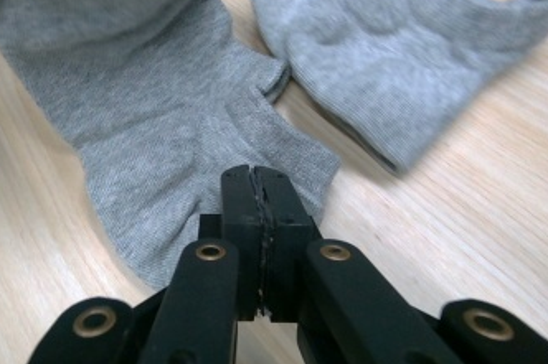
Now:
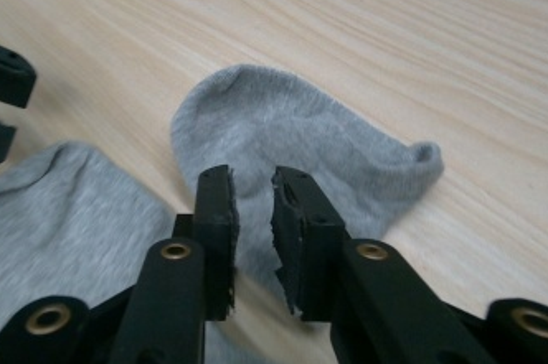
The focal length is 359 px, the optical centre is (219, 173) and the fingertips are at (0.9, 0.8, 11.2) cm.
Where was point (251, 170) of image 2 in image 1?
[335, 15]
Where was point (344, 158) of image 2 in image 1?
[440, 8]
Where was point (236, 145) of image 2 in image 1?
out of view
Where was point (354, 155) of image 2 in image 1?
[454, 2]
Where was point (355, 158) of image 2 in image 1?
[456, 5]
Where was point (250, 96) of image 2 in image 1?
out of view
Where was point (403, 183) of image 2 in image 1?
[512, 28]
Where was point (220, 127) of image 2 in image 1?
out of view
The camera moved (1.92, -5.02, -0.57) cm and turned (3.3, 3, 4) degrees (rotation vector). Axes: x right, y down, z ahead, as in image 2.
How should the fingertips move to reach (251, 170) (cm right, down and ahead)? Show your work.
In image 1: (335, 15)
Lens distortion: small
With the camera's turn undone = (335, 15) rotated by (-3.3, -3, -4) degrees = (302, 34)
Shift in y = 34 - 170 = -136 px
Pixels from centre = 34 - 173 = -139 px
Depth = (focal length × move down - pixels from centre × move ahead) / shift = (359 × (-5.02) - (-139) × (-0.57)) / (-136) = (-1802.18 - 79.23) / (-136) = -1881.41 / (-136) = 13.8 cm
Right of the camera = (x - centre x) × depth / focal length = (251 - 219) × 13.8 / 359 = 1.2 cm
Down from the camera = (y - centre y) × depth / focal length = (170 - 173) × 13.8 / 359 = -0.1 cm
From the fingertips = (right, down, depth) - fingertips = (1.2, -0.1, 13.8) - (0.9, 0.8, 11.2) = (0.3, -0.9, 2.6) cm
Is that point where the fingertips would close? no
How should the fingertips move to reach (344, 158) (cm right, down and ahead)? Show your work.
In image 1: (440, 8)
Lens distortion: small
With the camera's turn undone = (440, 8) rotated by (-3.3, -3, -4) degrees = (399, 23)
Shift in y = 23 - 158 = -135 px
Pixels from centre = 23 - 173 = -150 px
Depth = (focal length × move down - pixels from centre × move ahead) / shift = (359 × (-5.02) - (-150) × (-0.57)) / (-135) = (-1802.18 - 85.5) / (-135) = -1887.68 / (-135) = 14.0 cm
Right of the camera = (x - centre x) × depth / focal length = (344 - 219) × 14.0 / 359 = 4.9 cm
Down from the camera = (y - centre y) × depth / focal length = (158 - 173) × 14.0 / 359 = -0.6 cm
From the fingertips = (right, down, depth) - fingertips = (4.9, -0.6, 14.0) - (0.9, 0.8, 11.2) = (4.0, -1.4, 2.8) cm
Is that point where the fingertips would close? no
